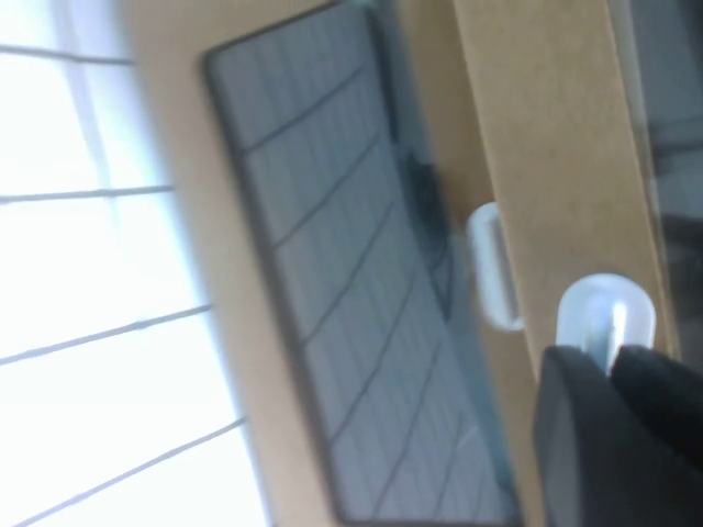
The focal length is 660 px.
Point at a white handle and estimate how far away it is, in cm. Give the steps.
Pixel: (494, 273)
Opposite edges: (478, 208), (505, 330)
Apparent size = √((505 - 478)² + (330 - 208)²) = 125 px
True size ≈ 4.0 cm
Distance = focal length × true size / apparent size = 660 × 4.0 / 125 = 21.1 cm
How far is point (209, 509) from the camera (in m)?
0.259
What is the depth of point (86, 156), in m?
0.238
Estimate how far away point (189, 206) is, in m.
0.263
